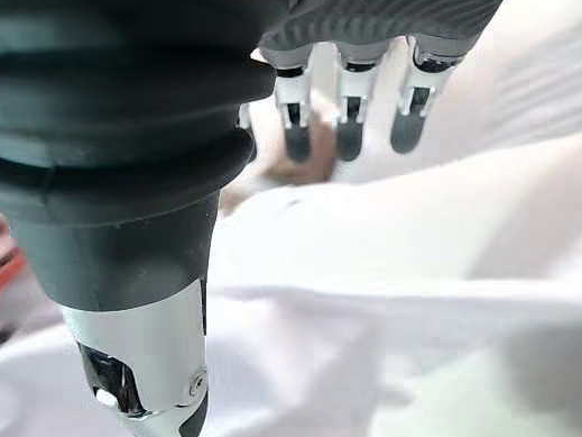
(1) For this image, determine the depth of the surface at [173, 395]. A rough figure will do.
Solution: 3 in
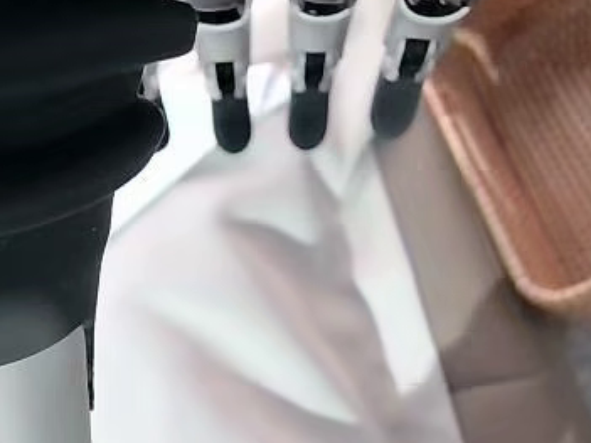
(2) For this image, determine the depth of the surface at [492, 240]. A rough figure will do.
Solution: 16 in
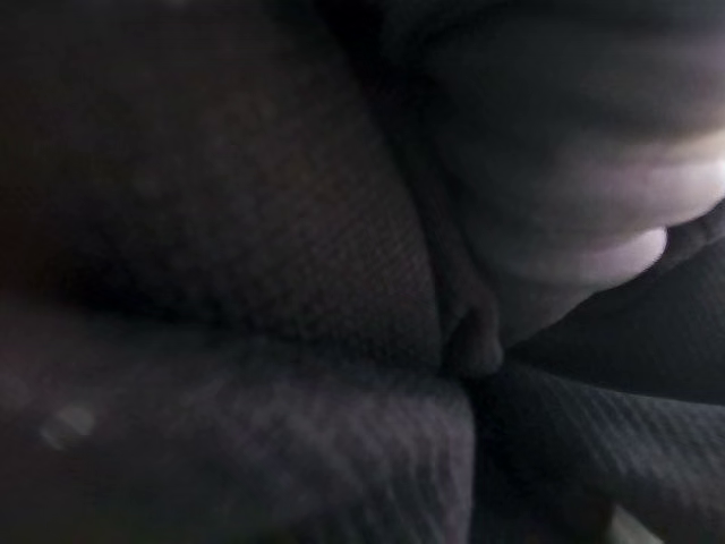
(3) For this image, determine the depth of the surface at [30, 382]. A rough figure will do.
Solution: 2 in
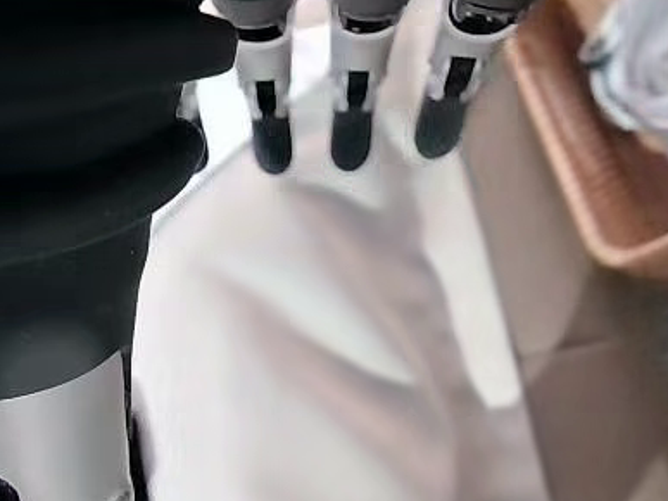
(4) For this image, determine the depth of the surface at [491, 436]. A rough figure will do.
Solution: 14 in
